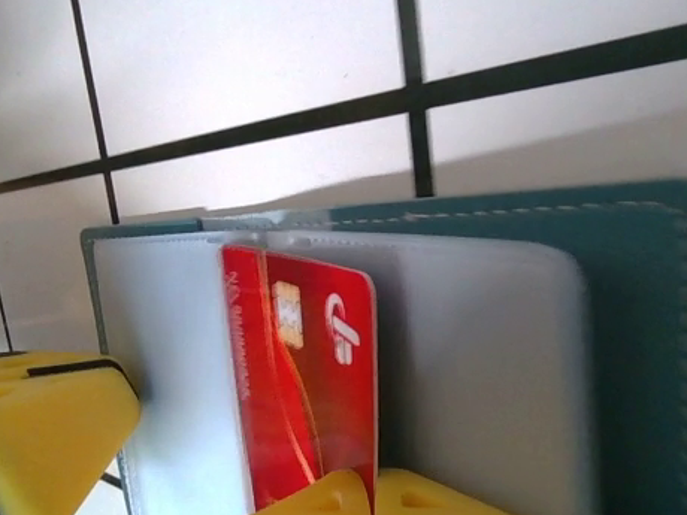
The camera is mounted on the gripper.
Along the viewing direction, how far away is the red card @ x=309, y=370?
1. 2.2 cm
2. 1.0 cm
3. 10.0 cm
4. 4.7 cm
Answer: 3
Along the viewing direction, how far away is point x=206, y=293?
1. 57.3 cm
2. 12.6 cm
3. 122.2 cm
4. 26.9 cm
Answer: 2
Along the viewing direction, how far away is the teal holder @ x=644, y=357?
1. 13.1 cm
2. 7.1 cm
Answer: 2
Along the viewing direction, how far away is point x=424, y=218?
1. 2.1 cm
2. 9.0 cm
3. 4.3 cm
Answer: 2
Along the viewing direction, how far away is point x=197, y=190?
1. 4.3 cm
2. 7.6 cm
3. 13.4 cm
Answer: 3
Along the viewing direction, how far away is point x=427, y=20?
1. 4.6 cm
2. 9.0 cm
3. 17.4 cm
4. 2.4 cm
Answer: 2
